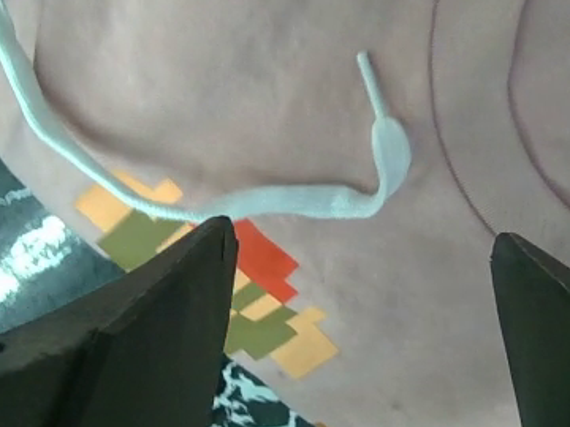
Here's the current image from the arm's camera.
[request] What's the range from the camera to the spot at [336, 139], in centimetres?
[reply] 17.5 cm
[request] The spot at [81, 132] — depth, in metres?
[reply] 0.178 m
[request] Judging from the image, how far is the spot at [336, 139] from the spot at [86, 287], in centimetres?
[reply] 11.8 cm
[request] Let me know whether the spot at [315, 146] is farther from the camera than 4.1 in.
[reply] Yes
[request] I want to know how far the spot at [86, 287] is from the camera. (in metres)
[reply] 0.239 m
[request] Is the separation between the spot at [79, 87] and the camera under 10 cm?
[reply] No
